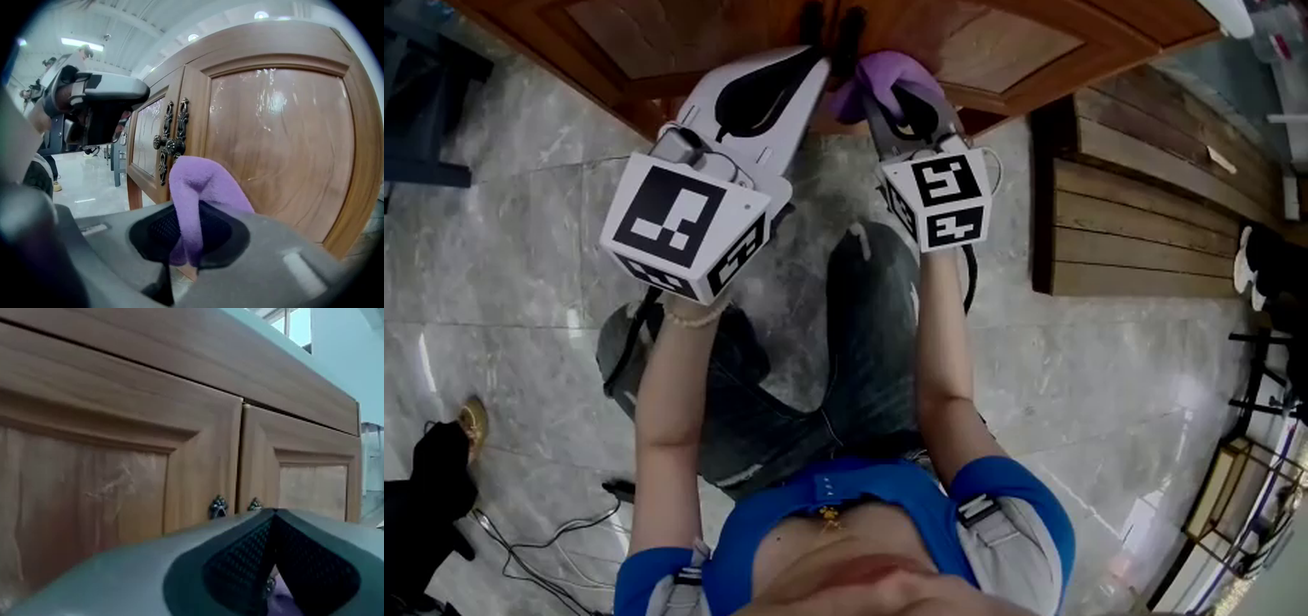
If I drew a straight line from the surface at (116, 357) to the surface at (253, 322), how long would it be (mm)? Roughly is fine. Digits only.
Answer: 133
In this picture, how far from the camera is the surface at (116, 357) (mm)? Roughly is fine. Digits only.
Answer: 112
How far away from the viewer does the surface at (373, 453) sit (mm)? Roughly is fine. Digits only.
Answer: 1510
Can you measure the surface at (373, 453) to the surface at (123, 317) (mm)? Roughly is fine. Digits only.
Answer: 2456
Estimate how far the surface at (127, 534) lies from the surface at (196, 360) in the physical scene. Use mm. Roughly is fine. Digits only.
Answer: 126
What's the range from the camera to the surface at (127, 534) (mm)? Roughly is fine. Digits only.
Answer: 132
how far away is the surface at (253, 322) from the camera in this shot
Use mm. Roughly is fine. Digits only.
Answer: 150
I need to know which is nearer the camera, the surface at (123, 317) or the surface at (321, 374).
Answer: surface at (123, 317)
